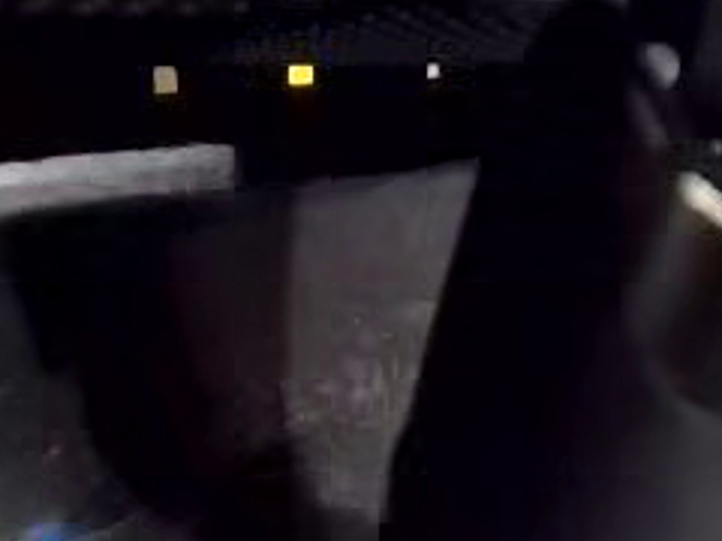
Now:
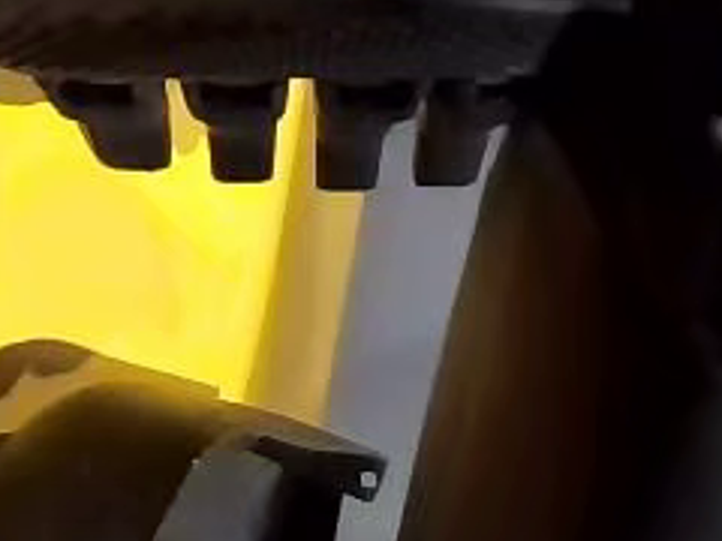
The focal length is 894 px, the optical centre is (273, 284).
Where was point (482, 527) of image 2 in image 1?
on the gripper
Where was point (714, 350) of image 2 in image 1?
on the gripper
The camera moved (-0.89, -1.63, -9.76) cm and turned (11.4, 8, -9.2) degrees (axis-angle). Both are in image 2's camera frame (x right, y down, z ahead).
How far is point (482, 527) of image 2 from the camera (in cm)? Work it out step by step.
Match in image 1: it moves with the camera, so can't triangulate
Depth by eye ≈ 6.5 cm
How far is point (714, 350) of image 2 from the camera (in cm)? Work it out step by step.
Match in image 1: it moves with the camera, so can't triangulate
Depth by eye ≈ 5.0 cm
